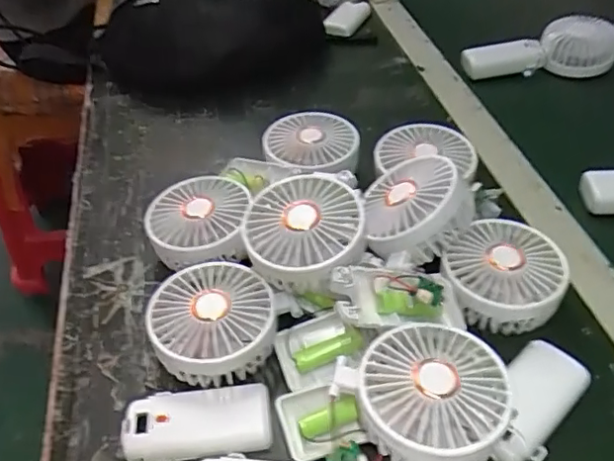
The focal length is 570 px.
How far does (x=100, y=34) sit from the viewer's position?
0.771m

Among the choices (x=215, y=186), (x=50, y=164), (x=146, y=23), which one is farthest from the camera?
(x=50, y=164)

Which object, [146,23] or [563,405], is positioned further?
[146,23]

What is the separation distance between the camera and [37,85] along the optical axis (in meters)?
1.183

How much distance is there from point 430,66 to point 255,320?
48.7 centimetres

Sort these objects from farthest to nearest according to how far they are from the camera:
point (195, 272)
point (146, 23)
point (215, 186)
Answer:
point (146, 23)
point (215, 186)
point (195, 272)

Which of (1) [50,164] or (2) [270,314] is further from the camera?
(1) [50,164]

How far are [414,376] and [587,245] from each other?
24.8 cm

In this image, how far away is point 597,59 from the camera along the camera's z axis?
720 millimetres

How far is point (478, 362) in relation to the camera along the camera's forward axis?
0.342 m

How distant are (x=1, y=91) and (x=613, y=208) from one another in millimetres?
1169

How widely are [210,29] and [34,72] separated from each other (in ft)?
2.146

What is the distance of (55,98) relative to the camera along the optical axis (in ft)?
3.898

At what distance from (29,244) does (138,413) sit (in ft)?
3.818

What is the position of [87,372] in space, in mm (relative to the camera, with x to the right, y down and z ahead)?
(-157, 102, 410)

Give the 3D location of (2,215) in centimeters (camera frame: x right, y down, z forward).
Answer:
(-72.7, -3.7, 136.5)

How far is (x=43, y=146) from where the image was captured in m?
1.303

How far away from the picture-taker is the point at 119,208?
53.3 cm

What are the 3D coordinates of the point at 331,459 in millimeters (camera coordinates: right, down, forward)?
(15, 135, 338)

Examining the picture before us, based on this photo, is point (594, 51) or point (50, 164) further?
point (50, 164)

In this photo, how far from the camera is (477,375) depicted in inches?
13.22

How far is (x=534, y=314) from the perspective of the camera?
1.321ft

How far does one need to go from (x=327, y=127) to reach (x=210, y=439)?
0.311 metres
